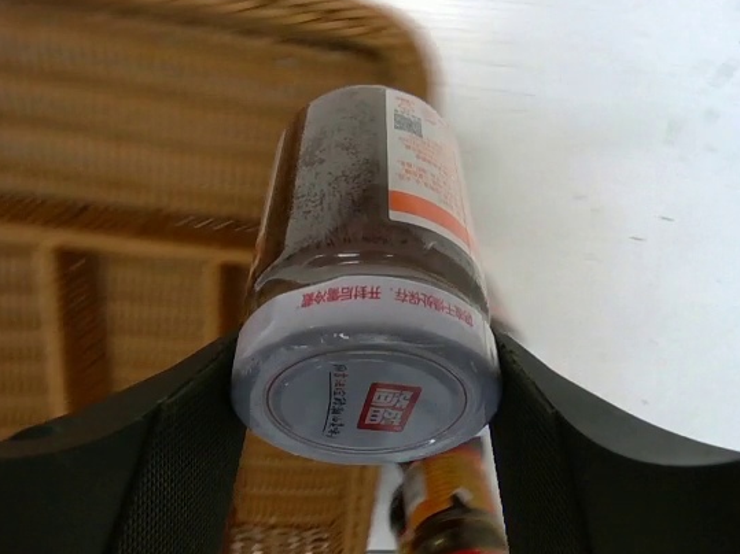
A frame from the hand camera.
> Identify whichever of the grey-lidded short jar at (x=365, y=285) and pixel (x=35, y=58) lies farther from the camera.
Pixel (x=35, y=58).
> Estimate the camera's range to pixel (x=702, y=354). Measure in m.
0.386 meters.
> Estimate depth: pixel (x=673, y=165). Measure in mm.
326 millimeters.
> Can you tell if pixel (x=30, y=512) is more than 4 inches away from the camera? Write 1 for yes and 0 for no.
0
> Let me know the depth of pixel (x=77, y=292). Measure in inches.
12.3 inches.
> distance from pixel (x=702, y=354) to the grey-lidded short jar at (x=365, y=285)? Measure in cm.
37.4 centimeters.
